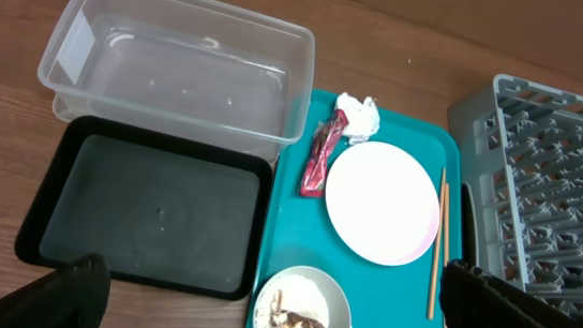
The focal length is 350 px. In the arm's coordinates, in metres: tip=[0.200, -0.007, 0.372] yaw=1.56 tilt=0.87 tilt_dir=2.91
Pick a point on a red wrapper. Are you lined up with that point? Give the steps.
Red wrapper: pixel (326, 137)
Spot straight below the gripper: (197, 287)
Error right in the picture ≈ 0.163 m
Error up in the picture ≈ 0.207 m
Picture right, in the arm's axes = (cos(yaw), sin(yaw)) = (cos(1.56), sin(1.56)) = (0.011, 1.000)
Picture up, in the arm's axes = (-sin(yaw), cos(yaw)) = (-1.000, 0.011)
Move = error right × picture right + error up × picture up = 0.163 × (0.011, 1.000) + 0.207 × (-1.000, 0.011) = (-0.205, 0.165) m
Target = tip + move = (0.200, -0.007) + (-0.205, 0.165) = (-0.005, 0.158) m
Length of the move = √((-0.205)² + 0.165²) = 0.263 m
Lined up (within 0.02 m)? 0.263 ≥ 0.02, so no
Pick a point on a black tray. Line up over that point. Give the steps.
Black tray: pixel (152, 197)
Spot straight below the gripper: (197, 287)
Error right in the picture ≈ -0.069 m
Error up in the picture ≈ 0.109 m
Picture right, in the arm's axes = (cos(yaw), sin(yaw)) = (cos(1.56), sin(1.56)) = (0.011, 1.000)
Picture up, in the arm's axes = (-sin(yaw), cos(yaw)) = (-1.000, 0.011)
Move = error right × picture right + error up × picture up = -0.069 × (0.011, 1.000) + 0.109 × (-1.000, 0.011) = (-0.110, -0.068) m
Target = tip + move = (0.200, -0.007) + (-0.110, -0.068) = (0.090, -0.075) m
Length of the move = √((-0.110)² + (-0.068)²) = 0.129 m
Lined up before the move (within 0.02 m)? 0.129 ≥ 0.02, so no
